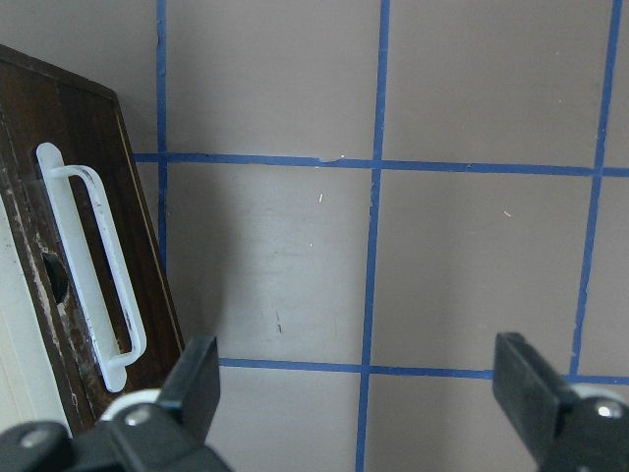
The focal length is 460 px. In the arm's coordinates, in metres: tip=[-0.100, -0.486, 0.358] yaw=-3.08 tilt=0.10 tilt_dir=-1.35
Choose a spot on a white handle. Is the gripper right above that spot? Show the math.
White handle: pixel (55, 172)
Spot straight below the gripper: (345, 234)
Error right in the image ≈ -0.219 m
Error up in the image ≈ 0.068 m
Image right, in the arm's axes = (cos(yaw), sin(yaw)) = (cos(-3.08), sin(-3.08)) = (-0.998, -0.062)
Image up, in the arm's axes = (-sin(yaw), cos(yaw)) = (0.062, -0.998)
Move = error right × image right + error up × image up = -0.219 × (-0.998, -0.062) + 0.068 × (0.062, -0.998) = (0.223, -0.054) m
New position = tip + move = (-0.100, -0.486) + (0.223, -0.054) = (0.123, -0.540) m
Length of the move = √(0.223² + (-0.054)²) = 0.229 m
Lined up (within 0.02 m)? 0.229 ≥ 0.02, so no
